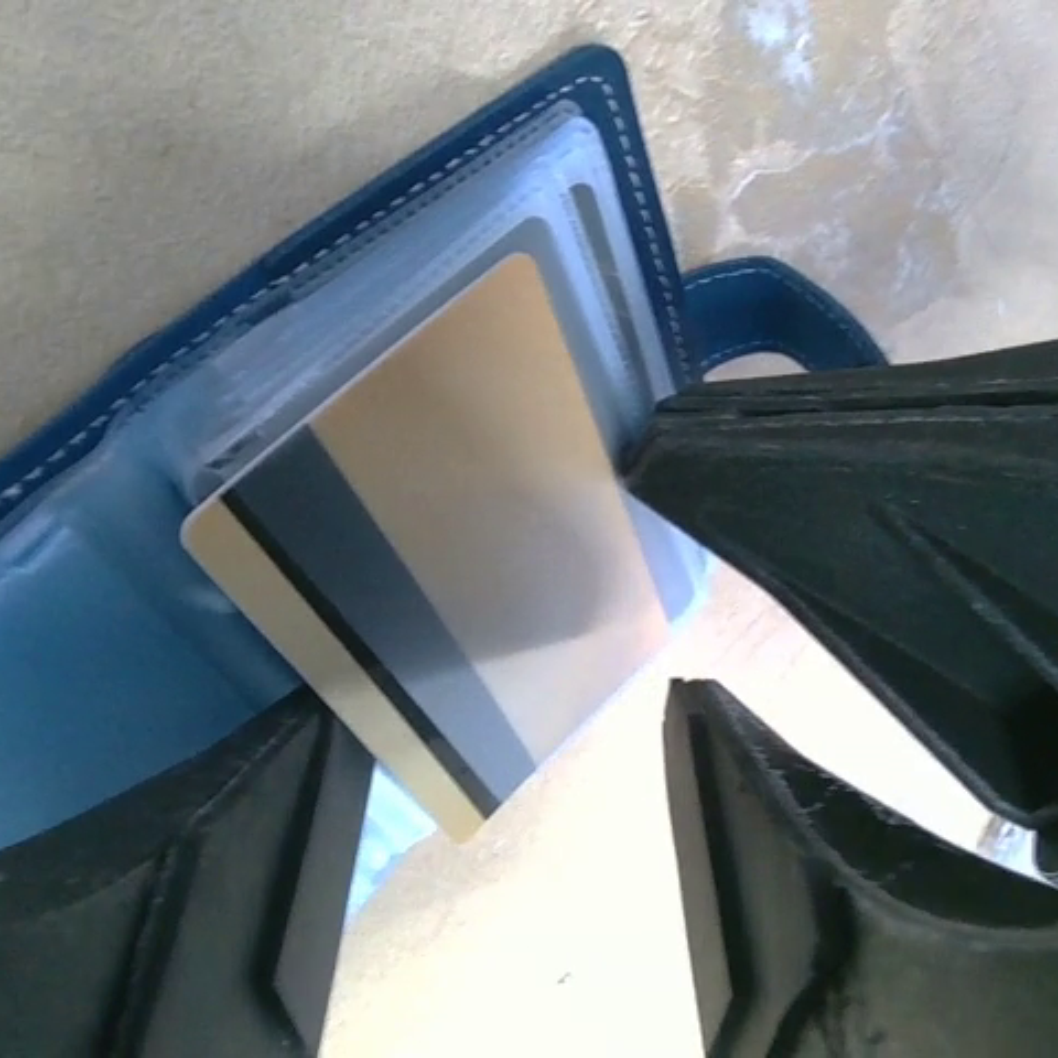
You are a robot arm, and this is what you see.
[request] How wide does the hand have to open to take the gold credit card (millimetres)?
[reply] 54
